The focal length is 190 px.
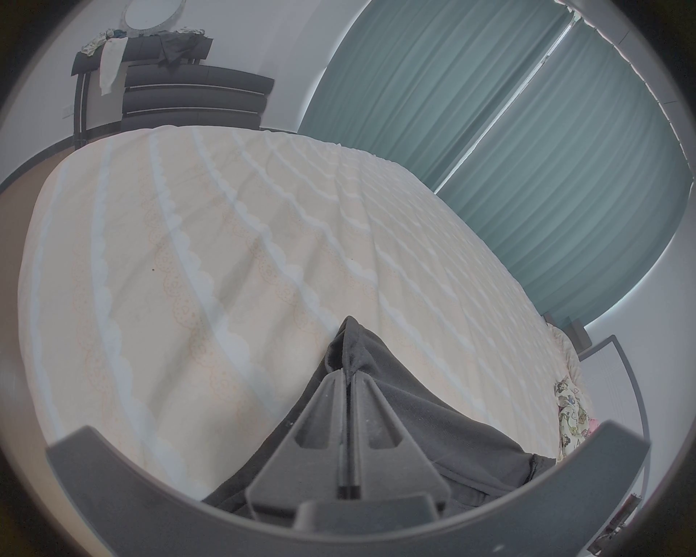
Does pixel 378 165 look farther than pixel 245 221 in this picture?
Yes

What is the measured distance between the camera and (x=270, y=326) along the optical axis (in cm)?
13.4

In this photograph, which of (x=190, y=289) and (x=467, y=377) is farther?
(x=467, y=377)

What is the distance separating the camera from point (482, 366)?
0.235m

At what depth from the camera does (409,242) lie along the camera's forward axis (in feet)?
1.139

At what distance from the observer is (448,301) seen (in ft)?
0.954

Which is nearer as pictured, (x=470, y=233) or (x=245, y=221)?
(x=245, y=221)

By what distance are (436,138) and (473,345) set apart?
4.962ft

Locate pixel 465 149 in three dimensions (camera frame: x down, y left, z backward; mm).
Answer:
(-927, -851, -1043)

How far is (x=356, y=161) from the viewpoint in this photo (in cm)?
54.3

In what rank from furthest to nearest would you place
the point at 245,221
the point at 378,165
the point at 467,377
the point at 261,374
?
the point at 378,165
the point at 467,377
the point at 245,221
the point at 261,374

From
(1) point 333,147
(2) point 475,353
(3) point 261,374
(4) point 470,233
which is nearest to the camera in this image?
(3) point 261,374

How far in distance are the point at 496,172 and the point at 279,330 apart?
1.602m

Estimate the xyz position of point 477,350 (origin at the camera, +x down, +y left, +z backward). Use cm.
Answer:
(11.6, -20.9, -25.3)

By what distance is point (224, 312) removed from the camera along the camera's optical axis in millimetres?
122

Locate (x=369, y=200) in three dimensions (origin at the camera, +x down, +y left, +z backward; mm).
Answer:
(-166, -47, -382)

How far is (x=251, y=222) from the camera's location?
0.187 meters

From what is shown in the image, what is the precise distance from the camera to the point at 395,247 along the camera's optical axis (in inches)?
12.08

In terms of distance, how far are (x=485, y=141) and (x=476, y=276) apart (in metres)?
1.222

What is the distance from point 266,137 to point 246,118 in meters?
1.562

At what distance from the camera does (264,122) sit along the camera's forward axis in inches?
54.39

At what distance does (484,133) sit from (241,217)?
1.605 metres

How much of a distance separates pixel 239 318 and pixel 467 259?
590mm
